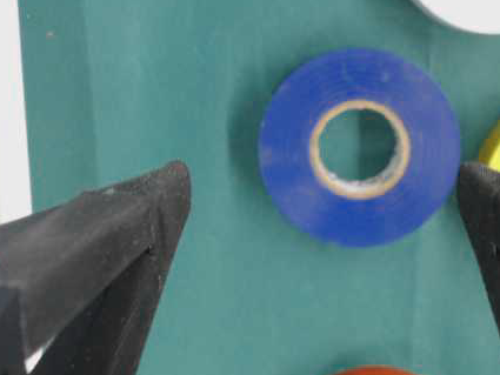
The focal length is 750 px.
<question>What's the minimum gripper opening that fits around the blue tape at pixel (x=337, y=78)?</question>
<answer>73 mm.</answer>
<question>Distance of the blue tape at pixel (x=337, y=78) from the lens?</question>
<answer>271 mm.</answer>
